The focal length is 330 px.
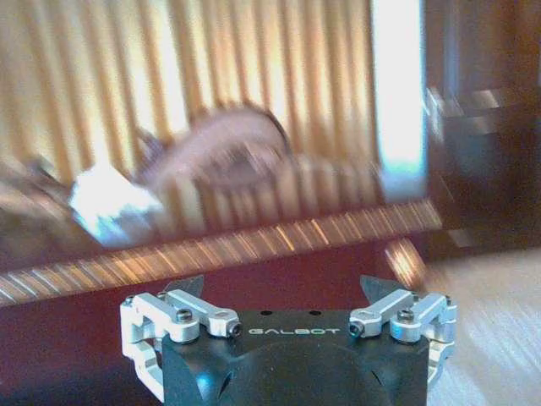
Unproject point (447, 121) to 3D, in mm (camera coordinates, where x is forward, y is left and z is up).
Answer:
(1585, -874, 402)

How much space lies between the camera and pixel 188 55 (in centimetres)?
224.3

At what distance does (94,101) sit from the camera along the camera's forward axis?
2236mm

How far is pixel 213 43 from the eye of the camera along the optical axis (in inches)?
88.86

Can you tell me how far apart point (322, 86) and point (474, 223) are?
54.45 inches

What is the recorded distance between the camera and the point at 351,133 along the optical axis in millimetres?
2499

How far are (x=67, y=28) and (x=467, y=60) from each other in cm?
231.1

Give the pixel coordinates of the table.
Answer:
(211, 246)

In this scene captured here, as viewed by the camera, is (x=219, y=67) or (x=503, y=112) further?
(x=219, y=67)

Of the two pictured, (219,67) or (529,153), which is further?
(219,67)

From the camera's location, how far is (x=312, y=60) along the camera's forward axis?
2.38 meters

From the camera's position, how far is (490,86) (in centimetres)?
153.3

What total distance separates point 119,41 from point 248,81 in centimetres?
88.5

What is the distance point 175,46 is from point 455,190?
6.309ft

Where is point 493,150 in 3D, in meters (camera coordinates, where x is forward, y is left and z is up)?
(1.619, -1.120, 0.269)

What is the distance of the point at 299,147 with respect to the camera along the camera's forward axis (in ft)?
8.24

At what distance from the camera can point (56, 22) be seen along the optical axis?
206.5 centimetres
